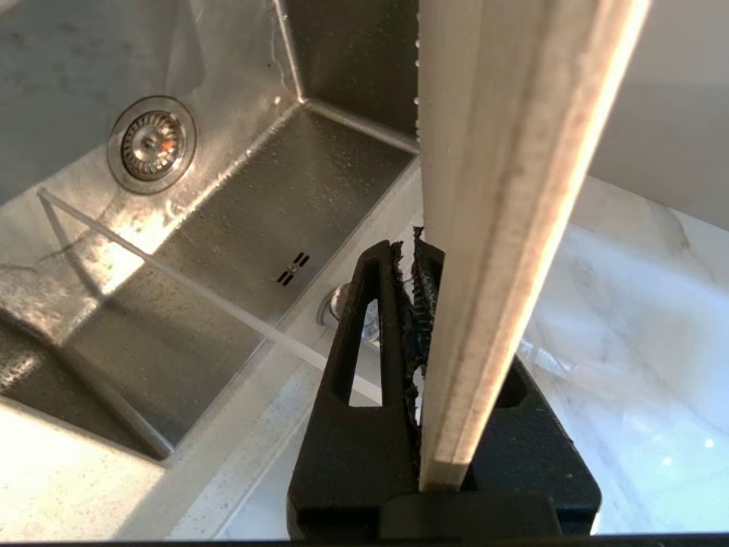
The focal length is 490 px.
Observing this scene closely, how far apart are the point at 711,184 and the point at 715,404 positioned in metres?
0.294

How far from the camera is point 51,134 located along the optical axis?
45.7cm

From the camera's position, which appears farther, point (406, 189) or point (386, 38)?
point (406, 189)

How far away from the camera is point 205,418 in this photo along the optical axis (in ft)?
1.748

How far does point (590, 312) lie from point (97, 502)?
0.598 meters

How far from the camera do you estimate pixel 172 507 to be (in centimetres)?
51.9

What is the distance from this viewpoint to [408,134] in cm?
67.5

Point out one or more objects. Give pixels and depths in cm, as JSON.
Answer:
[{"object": "sink", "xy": [218, 228], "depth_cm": 63.9}]

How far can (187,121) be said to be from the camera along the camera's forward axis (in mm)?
581

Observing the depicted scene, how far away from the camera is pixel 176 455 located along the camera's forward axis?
50.8 cm

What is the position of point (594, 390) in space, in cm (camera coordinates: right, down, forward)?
(28.3, 14.5, 60.1)

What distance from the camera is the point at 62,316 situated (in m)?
0.554

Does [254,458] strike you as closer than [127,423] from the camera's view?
No

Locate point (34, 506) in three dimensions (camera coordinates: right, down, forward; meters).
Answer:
(-0.239, 0.169, 0.348)

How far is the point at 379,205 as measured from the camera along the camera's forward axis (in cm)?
64.5

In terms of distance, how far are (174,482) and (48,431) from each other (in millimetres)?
205

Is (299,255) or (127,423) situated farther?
(299,255)

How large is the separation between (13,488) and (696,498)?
0.648 meters
